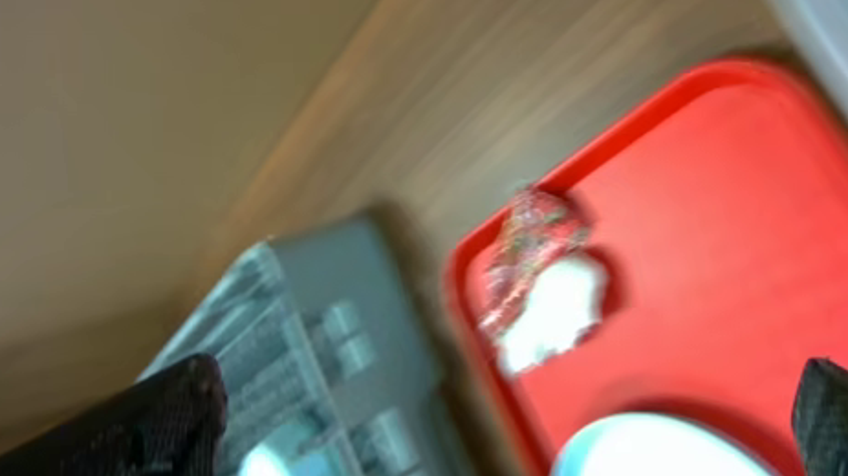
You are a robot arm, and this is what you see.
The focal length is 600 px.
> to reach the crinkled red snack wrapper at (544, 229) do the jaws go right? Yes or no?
yes
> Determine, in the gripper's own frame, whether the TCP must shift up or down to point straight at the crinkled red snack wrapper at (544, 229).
down
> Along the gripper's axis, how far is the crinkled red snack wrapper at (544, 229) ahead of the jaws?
roughly 272 mm
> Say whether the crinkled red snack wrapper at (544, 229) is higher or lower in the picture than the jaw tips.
higher
